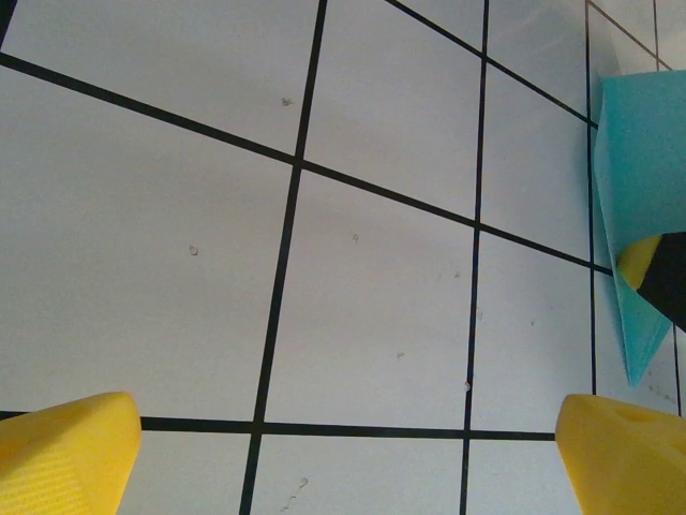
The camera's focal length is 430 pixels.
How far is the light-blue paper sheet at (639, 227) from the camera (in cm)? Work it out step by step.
Actual span ≈ 20.0 cm
Edge pixels: (639, 74), (639, 381)
Span in the image = 381 - 74 = 307 px
Distance = focal length · actual span / span in the image = 430 · 20.0 / 307 = 28.0 cm
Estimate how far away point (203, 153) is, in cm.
15.0
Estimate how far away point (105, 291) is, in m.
0.129
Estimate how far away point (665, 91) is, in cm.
26.9
